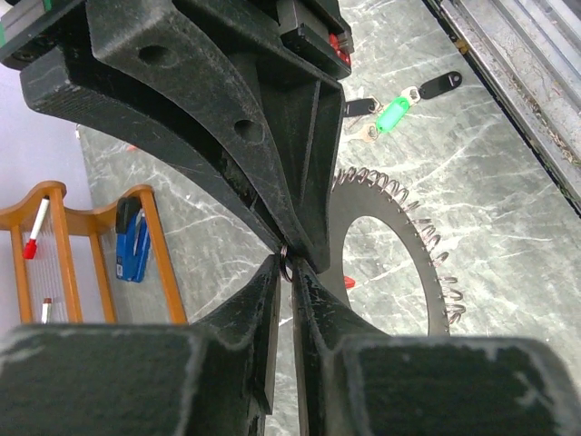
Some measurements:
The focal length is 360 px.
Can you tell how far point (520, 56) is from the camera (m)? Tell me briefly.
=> Point (520, 56) sits about 0.384 m away.
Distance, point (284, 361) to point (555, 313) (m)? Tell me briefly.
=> Somewhere around 0.320 m.
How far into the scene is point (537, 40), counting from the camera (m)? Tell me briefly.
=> Roughly 0.378 m from the viewpoint.
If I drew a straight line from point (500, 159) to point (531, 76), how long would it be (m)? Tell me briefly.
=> Estimated: 0.093 m.
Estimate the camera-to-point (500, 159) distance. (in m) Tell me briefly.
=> Roughly 0.383 m from the viewpoint.
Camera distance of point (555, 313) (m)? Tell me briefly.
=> Point (555, 313) sits about 0.345 m away.
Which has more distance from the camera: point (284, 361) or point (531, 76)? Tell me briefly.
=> Probably point (284, 361).
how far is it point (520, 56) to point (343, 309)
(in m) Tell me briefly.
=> It comes to 0.429 m.
